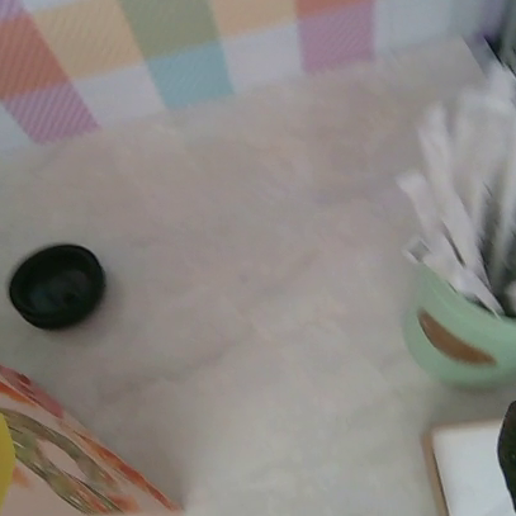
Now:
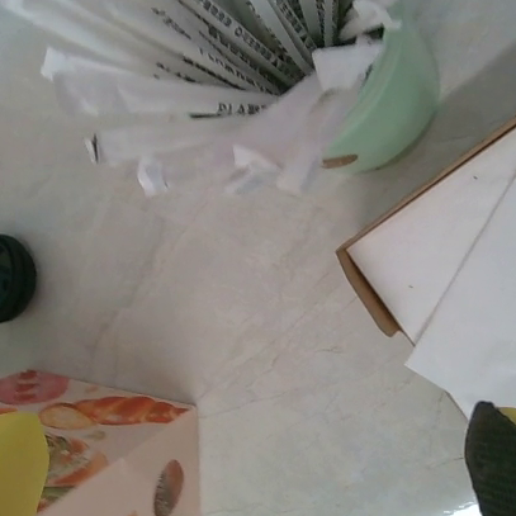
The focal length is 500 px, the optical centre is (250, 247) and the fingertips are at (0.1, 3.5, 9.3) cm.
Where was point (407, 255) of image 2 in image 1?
[480, 462]
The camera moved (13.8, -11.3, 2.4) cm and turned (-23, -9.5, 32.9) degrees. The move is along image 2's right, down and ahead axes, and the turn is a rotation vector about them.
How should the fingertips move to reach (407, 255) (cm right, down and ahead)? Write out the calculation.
Same point in image 1: (480, 462)
Lens distortion: small
Without the rotation = (480, 462) rotated by (23, 9.5, -32.9) degrees = (607, 79)
Parallax in x = 607 - 407 = 200 px
Pixels from centre = 607 - 250 = 357 px
Depth = (focal length * move right - pixels from centre * move ahead) / parallax = (500 * 13.8 - 357 * 2.4) / 200 = (6900 - 856.8) / 200 = 6043.2 / 200 = 30.2 cm
Right of the camera = (x - centre x) * depth / focal length = (407 - 250) * 30.2 / 500 = 9.5 cm
Down from the camera = (y - centre y) * depth / focal length = (255 - 247) * 30.2 / 500 = 0.5 cm
Offset = (right, down, depth) - fingertips = (9.5, 0.5, 30.2) - (0.1, 3.5, 9.3) = (9.4, -3.0, 20.9) cm
Is that point where the fingertips would close? no
